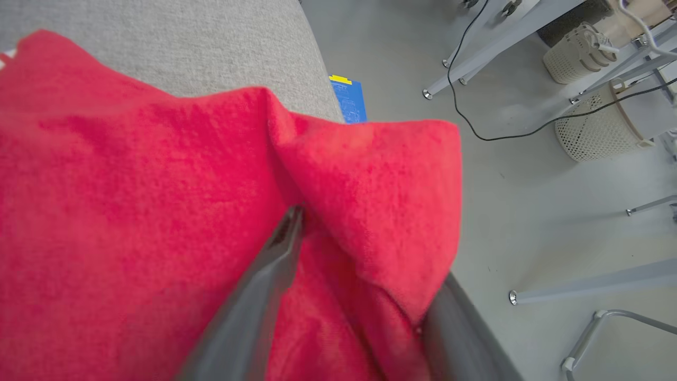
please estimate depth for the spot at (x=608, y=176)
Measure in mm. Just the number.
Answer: 1309
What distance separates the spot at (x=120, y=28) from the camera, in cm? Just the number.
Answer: 14.0
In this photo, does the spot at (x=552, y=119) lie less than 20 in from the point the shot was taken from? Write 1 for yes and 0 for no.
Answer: 0
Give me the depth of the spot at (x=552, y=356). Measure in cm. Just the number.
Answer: 78.2
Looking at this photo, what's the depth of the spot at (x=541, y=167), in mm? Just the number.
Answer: 1143
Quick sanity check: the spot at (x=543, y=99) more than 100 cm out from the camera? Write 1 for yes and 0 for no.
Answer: 1
